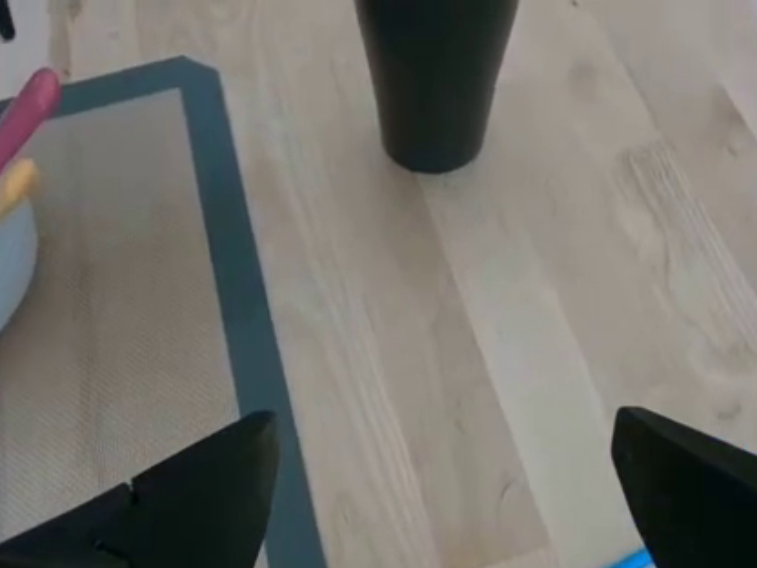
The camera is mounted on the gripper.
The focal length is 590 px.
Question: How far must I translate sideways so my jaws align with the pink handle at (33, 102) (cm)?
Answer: 14.6 left

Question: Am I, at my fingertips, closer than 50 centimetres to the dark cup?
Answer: Yes.

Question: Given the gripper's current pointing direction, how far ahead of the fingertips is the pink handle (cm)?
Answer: 14.6

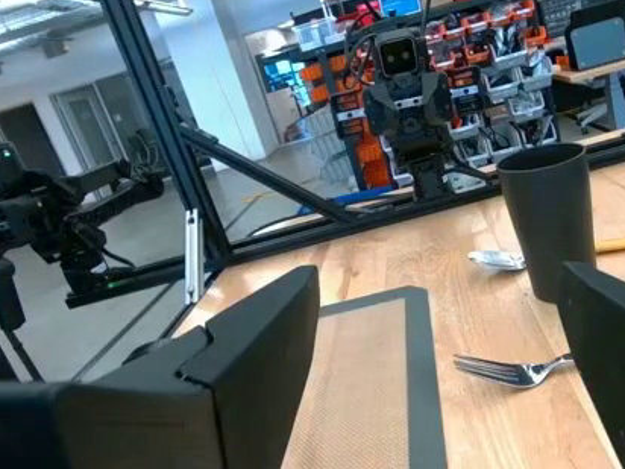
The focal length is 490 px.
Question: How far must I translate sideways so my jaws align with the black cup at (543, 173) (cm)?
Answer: 11.4 right

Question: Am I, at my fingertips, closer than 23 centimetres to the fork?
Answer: No.

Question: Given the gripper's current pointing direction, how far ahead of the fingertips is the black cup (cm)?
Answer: 28.1

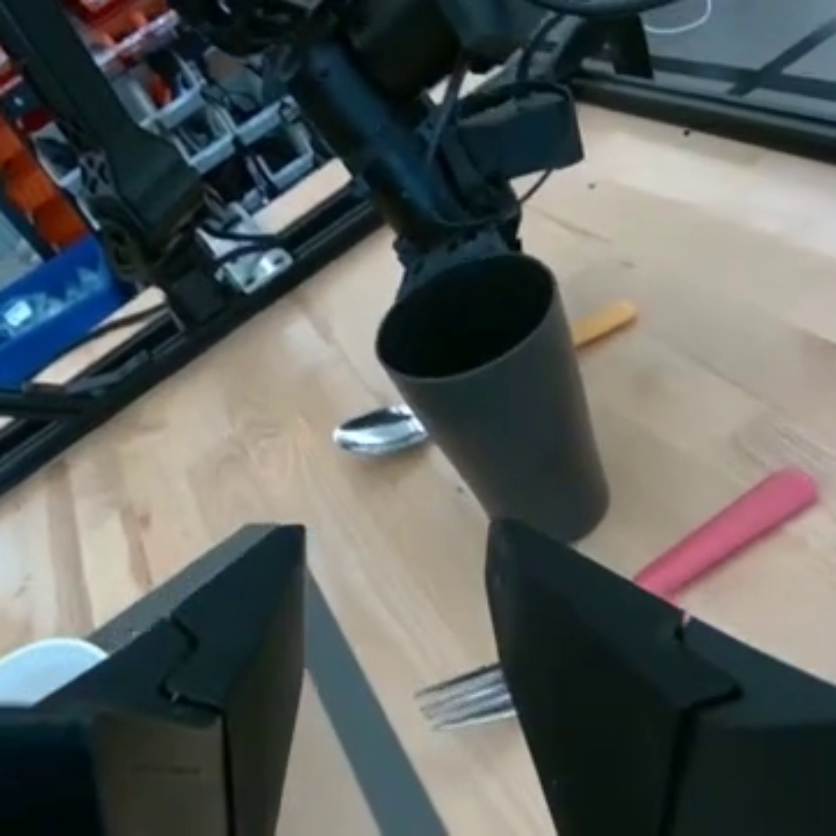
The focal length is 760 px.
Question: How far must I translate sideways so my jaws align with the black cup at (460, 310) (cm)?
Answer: 5.2 right

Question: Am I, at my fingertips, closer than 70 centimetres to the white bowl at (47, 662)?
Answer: Yes.

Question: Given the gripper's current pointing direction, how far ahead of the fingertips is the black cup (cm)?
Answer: 23.6

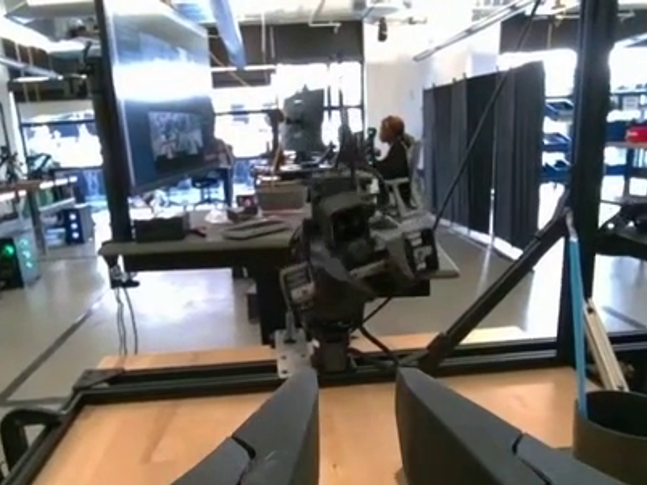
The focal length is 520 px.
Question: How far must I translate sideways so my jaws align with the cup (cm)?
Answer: 23.1 right

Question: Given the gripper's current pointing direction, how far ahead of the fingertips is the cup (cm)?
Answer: 21.6

